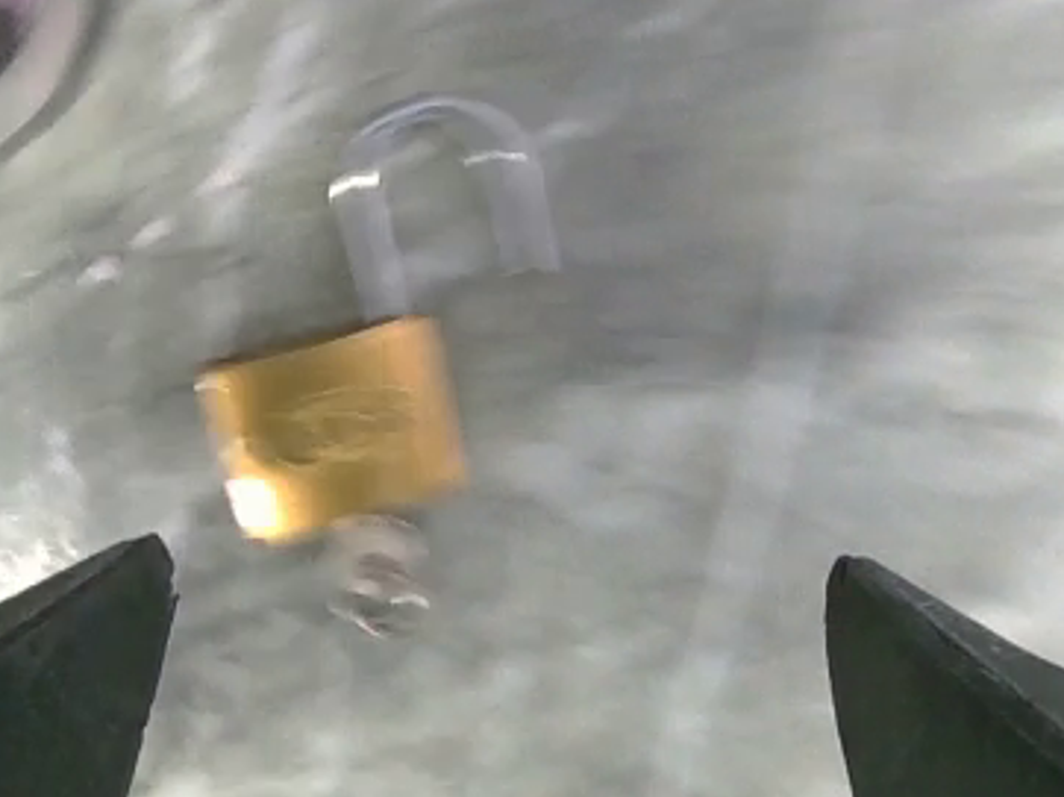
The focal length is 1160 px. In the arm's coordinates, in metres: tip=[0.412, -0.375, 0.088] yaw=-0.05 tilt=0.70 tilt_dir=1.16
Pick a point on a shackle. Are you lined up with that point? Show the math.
Shackle: pixel (445, 192)
Spot straight below the gripper: (423, 470)
Gap right in the picture ≈ 0.006 m
Gap up in the picture ≈ 0.047 m
Picture right, in the arm's axes = (cos(yaw), sin(yaw)) = (cos(-0.05), sin(-0.05)) = (0.999, -0.050)
Picture up, in the arm's axes = (-sin(yaw), cos(yaw)) = (0.050, 0.999)
Move = gap right · picture right + gap up · picture up = 0.006 · (0.999, -0.050) + 0.047 · (0.050, 0.999) = (0.008, 0.047) m
Target = tip + move = (0.412, -0.375) + (0.008, 0.047) = (0.420, -0.328) m
Length of the move = √(0.008² + 0.047²) = 0.048 m
Lined up (within 0.02 m)? 0.048 ≥ 0.02, so no
